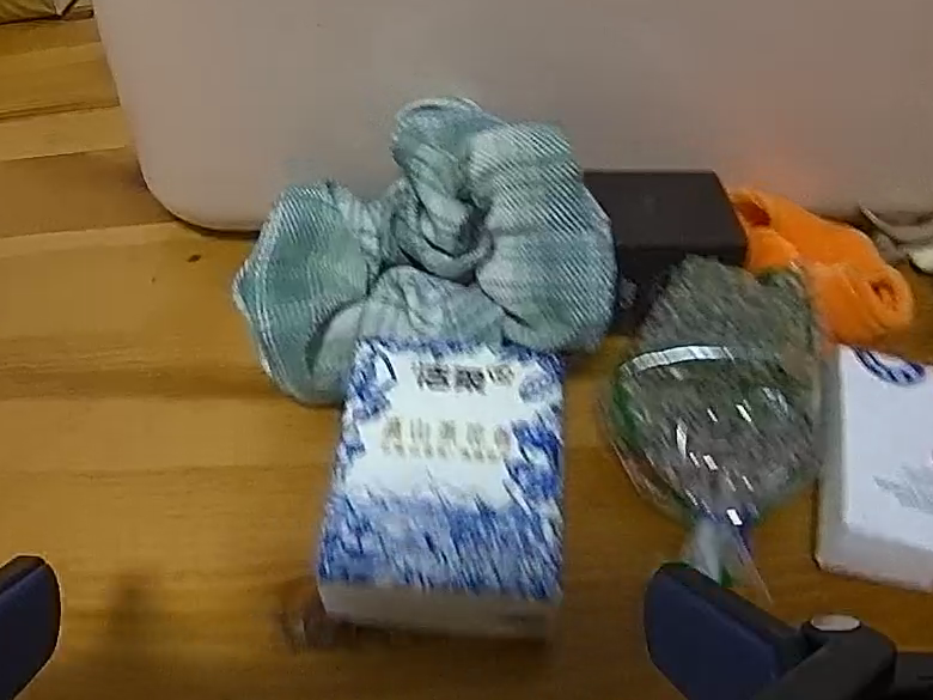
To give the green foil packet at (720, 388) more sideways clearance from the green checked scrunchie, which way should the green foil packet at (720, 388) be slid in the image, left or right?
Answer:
right
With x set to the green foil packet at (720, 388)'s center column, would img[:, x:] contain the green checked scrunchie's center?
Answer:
no
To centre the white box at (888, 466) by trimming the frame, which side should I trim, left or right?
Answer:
left
